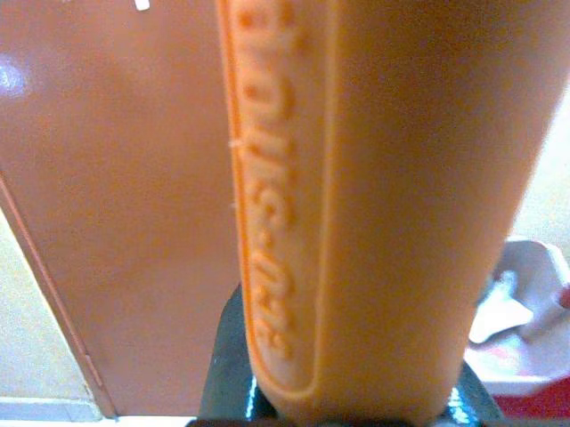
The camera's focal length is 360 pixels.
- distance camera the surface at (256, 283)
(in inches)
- Around 2.5 inches.
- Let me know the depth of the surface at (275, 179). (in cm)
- The camera is 5.5 centimetres from the surface at (275, 179).
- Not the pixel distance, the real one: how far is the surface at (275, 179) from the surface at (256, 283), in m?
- 0.020 metres or so.
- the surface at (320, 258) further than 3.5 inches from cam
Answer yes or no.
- No.
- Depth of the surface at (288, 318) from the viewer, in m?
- 0.062 metres from the camera.
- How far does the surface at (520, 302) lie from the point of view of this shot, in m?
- Depth: 0.697 metres.
